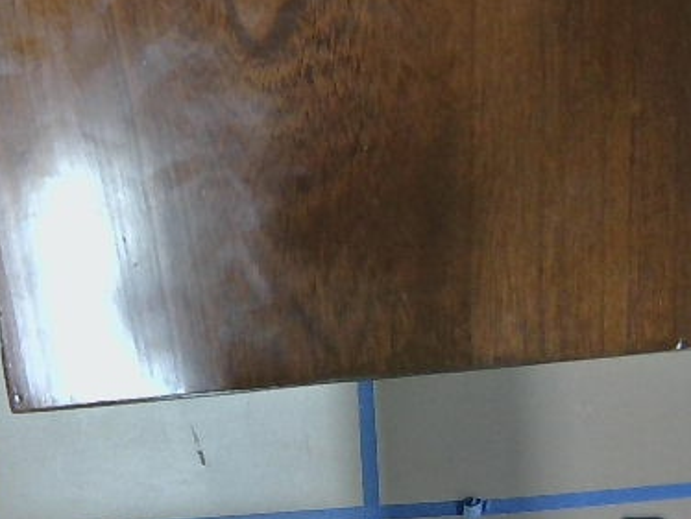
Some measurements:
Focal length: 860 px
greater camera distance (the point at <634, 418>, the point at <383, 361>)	the point at <634, 418>
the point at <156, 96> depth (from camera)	276 millimeters
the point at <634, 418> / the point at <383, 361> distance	301 millimeters
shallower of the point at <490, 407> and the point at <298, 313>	the point at <298, 313>
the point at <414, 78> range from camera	280 millimeters
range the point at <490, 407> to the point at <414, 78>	300 millimeters
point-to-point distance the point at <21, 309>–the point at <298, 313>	94 millimeters
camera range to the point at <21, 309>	284 millimeters
